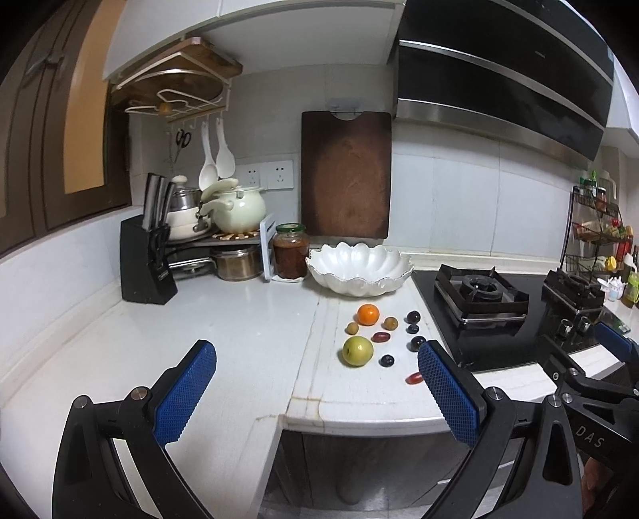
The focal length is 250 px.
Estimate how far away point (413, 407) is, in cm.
28.4
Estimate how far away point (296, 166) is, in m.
0.713
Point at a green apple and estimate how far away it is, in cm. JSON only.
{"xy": [358, 350], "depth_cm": 36.1}
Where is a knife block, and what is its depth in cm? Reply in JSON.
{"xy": [147, 260], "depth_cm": 49.6}
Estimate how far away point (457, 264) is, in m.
0.748
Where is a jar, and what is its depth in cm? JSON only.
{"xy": [290, 251], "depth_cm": 65.0}
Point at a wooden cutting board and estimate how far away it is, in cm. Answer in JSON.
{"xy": [346, 175], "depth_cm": 68.2}
